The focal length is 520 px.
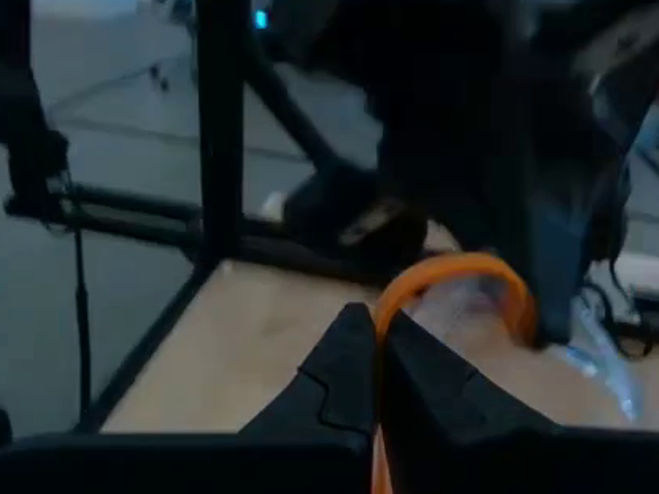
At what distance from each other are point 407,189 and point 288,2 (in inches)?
2.97

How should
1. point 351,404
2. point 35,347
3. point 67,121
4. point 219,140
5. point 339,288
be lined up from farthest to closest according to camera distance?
point 67,121, point 35,347, point 339,288, point 219,140, point 351,404

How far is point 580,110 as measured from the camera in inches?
6.23

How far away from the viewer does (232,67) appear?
47.4 centimetres

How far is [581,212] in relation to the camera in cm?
16.2

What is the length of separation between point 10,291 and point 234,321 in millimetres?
1412

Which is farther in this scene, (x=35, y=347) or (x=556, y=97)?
(x=35, y=347)

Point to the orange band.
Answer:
[458,264]

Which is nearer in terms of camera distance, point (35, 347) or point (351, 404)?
point (351, 404)

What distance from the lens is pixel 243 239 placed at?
0.594 meters

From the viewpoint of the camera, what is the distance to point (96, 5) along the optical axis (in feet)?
14.143

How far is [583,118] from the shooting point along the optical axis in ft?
0.525

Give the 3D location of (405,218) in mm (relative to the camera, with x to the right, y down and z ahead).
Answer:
(34, -13, 232)

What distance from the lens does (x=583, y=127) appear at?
163 mm

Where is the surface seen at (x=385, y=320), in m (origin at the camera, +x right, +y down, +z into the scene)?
(0.010, 0.013, 0.095)

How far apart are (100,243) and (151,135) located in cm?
238.1

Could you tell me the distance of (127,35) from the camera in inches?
179.04

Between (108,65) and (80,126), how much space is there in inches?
45.27
